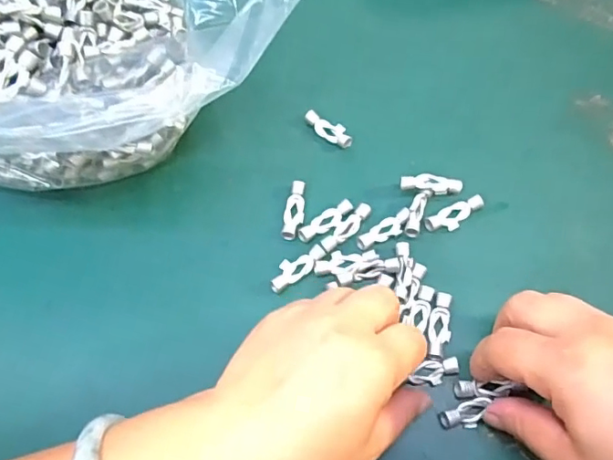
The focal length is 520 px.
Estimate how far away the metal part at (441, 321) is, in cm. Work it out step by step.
Endpoints: (439, 291), (438, 359)
Real size ~ 3.8 cm
Size in the image = sqrt((439 - 438)**2 + (359 - 291)**2) = 68 px
Distance from the camera = focal length * real size / size in the image = 520 * 3.8 / 68 = 29.1 cm
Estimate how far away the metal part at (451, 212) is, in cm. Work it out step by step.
Endpoints: (425, 228), (483, 199)
Real size ~ 3.9 cm
Size in the image = sqrt((483 - 425)**2 + (228 - 199)**2) = 65 px
Distance from the camera = focal length * real size / size in the image = 520 * 3.9 / 65 = 31.2 cm
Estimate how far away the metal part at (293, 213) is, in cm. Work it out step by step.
Endpoints: (301, 180), (289, 240)
Real size ~ 3.8 cm
Size in the image = sqrt((301 - 289)**2 + (240 - 180)**2) = 61 px
Distance from the camera = focal length * real size / size in the image = 520 * 3.8 / 61 = 32.4 cm
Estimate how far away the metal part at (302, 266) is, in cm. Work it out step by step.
Endpoints: (271, 288), (324, 250)
Real size ~ 3.9 cm
Size in the image = sqrt((324 - 271)**2 + (288 - 250)**2) = 65 px
Distance from the camera = focal length * real size / size in the image = 520 * 3.9 / 65 = 31.2 cm
